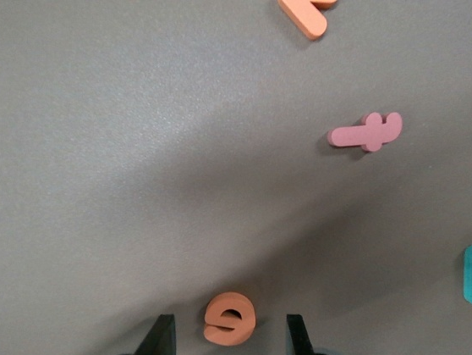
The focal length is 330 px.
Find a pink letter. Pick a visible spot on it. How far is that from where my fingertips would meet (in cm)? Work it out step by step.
Where the fingertips would meet: at (229, 331), depth ≈ 16.4 cm
Pink letter: at (366, 131), depth ≈ 14.8 cm
Forward = object depth - fingertip depth = 14.8 - 16.4 = -1.6 cm
Right of the fingertips ≈ 6.3 cm
Down from the fingertips ≈ -9.6 cm
Straight-line distance = √(forward² + right² + down²) = √((-1.6)² + 6.3² + (-9.6)²) = 11.6 cm
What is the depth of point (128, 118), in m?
0.146
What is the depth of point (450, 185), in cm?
16.2
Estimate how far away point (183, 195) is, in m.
0.154
